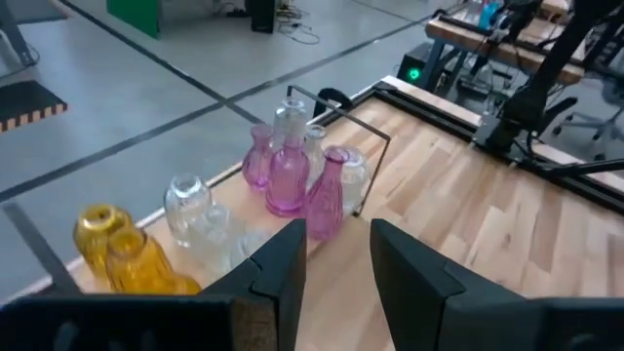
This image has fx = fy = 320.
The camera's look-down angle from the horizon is 41 deg.
